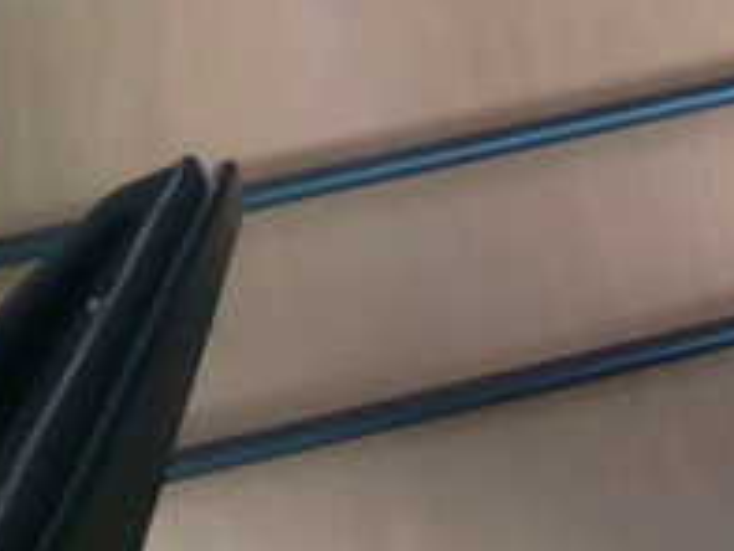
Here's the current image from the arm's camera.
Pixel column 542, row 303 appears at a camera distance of 31 in.
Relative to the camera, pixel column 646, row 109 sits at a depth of 32 in.
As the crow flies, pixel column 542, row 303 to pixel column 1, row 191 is 15 in.
